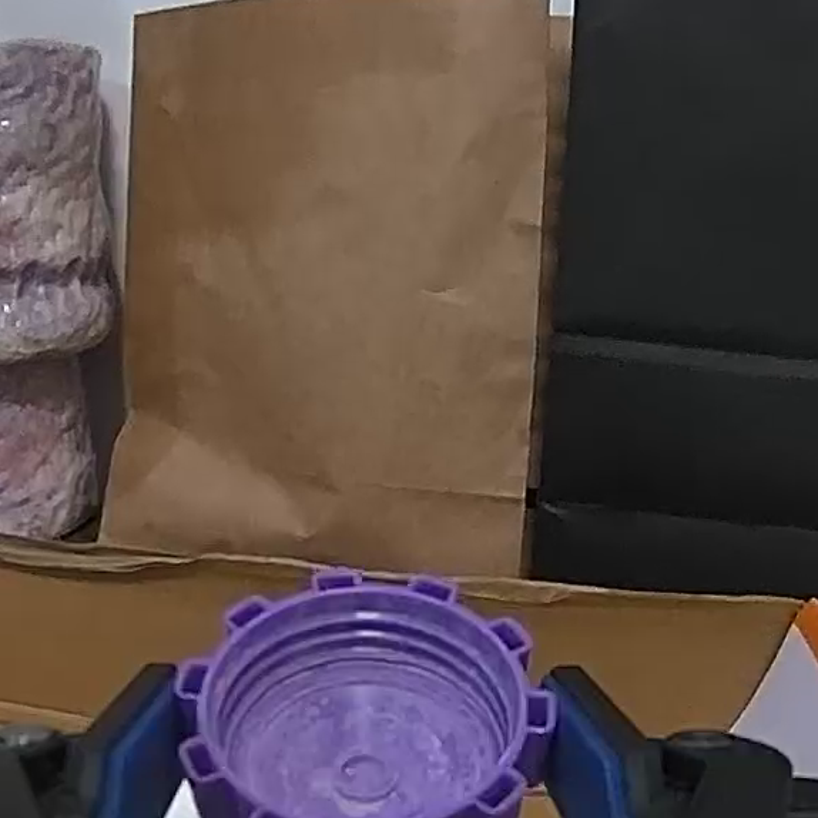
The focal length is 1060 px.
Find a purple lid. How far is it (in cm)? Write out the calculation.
Pixel: (365, 726)
Edges: (182, 719), (542, 754)
Size in the image = sqrt((542 - 182)^2 + (754 - 719)^2) = 362 px
True size: about 4.7 cm
Depth = focal length * true size / size in the image = 1060 * 4.7 / 362 = 13.8 cm
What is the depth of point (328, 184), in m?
0.45
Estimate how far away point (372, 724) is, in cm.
14.5
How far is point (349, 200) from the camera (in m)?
0.45
